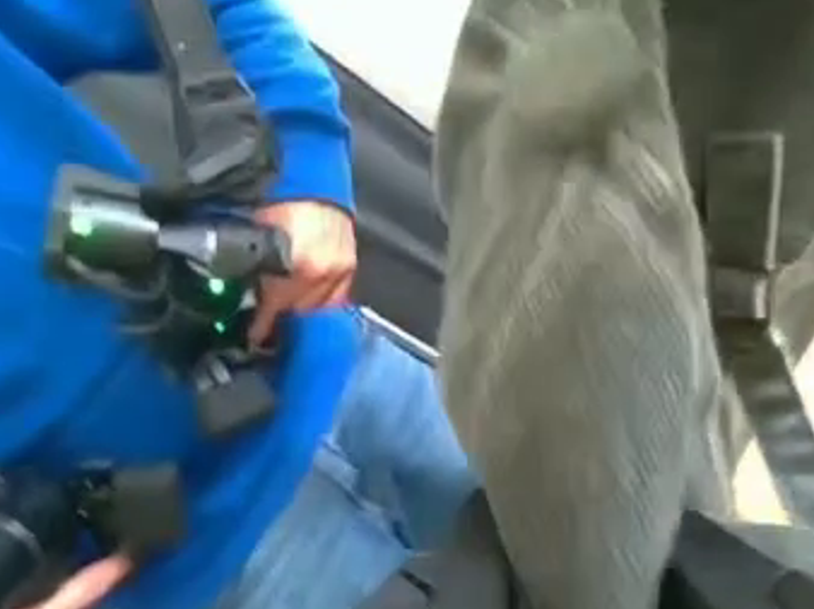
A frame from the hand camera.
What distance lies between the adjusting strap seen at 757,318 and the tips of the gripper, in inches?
3.2
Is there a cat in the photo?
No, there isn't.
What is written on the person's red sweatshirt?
The sweatshirt is blue rather than red, and no writing is visible on it.
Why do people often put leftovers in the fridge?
The cold slows the growth of bacteria, so the food stays safe to eat for longer.
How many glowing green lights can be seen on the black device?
There are three glowing green lights.
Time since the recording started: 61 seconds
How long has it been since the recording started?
61 seconds
